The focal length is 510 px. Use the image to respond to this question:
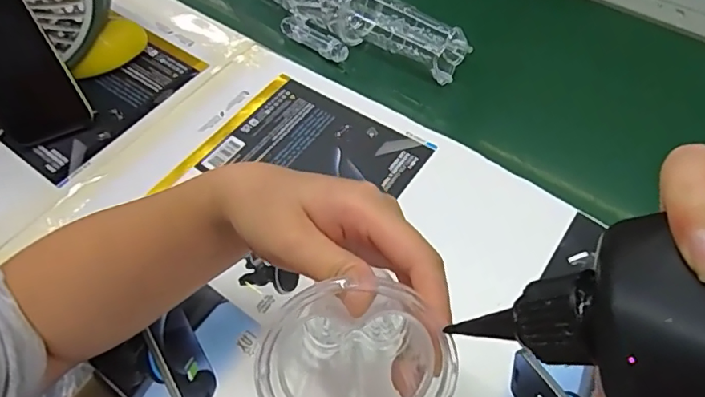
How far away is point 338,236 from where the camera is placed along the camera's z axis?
9.16 inches

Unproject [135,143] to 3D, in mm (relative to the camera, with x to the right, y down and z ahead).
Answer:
(-215, -56, 525)

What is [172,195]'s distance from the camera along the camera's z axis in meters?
0.308

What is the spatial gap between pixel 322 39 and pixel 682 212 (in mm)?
499

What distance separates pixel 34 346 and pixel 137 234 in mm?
99

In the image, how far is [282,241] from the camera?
0.231m

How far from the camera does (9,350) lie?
0.322 meters

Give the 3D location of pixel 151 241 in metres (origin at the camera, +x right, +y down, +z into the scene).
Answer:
(-0.118, 0.024, 0.314)

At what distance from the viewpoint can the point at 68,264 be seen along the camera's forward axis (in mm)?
344

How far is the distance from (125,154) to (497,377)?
40.2 cm

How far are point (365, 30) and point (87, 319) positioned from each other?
1.332 feet

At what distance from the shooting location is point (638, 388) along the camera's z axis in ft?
0.412

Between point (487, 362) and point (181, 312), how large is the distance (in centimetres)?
24.2

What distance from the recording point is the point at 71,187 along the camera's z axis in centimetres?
50.9

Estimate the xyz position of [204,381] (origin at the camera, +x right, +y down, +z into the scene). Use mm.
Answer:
(-110, 136, 400)

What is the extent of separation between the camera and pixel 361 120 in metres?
0.513

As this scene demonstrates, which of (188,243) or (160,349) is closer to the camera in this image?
(188,243)

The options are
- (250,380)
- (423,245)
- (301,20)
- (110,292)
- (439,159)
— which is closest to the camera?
(423,245)

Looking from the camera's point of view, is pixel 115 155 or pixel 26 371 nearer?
pixel 26 371

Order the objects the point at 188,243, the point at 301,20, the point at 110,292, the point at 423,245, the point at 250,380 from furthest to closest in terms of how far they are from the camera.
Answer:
1. the point at 301,20
2. the point at 250,380
3. the point at 110,292
4. the point at 188,243
5. the point at 423,245

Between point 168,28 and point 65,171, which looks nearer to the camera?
point 65,171

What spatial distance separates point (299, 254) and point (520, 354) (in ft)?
0.766

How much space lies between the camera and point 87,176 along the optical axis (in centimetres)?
51.8
